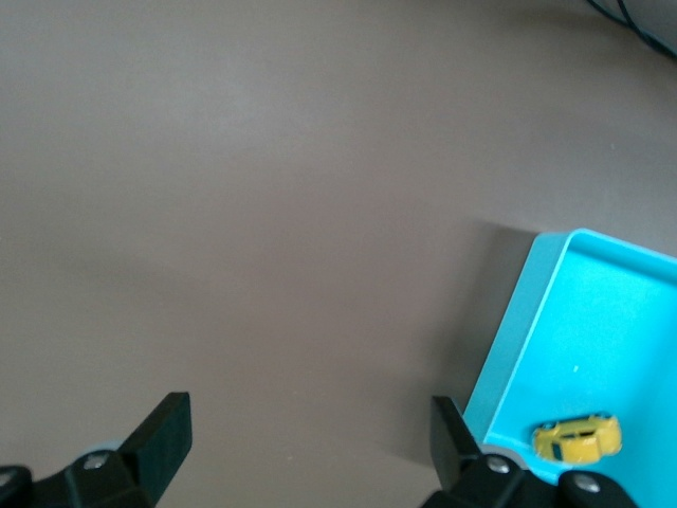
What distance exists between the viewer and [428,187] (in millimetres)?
505

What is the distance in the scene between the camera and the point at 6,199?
0.543 meters

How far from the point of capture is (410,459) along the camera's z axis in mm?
547

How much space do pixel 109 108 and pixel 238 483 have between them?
1.744 ft

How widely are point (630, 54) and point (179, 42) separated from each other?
0.541 meters

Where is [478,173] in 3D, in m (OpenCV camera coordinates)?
(0.168, -0.101, 0.499)

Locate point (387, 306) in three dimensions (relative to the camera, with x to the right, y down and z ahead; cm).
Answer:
(6.0, 6.5, 52.5)

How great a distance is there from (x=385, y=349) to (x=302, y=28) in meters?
0.414

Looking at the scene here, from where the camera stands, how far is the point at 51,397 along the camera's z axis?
0.572 meters

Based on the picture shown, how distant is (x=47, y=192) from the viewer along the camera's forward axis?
538 mm

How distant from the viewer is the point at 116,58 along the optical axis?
0.512 m

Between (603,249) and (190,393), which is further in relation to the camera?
(190,393)

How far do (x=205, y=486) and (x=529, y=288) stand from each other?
508mm

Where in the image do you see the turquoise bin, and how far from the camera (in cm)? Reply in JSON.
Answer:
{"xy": [506, 349], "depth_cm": 46.0}

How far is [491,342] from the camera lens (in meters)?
0.521

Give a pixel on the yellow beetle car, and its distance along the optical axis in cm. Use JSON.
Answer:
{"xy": [575, 438], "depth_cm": 49.9}

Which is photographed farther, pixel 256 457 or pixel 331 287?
pixel 256 457

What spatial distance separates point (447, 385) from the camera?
20.95 inches

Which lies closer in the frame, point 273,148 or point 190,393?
point 273,148
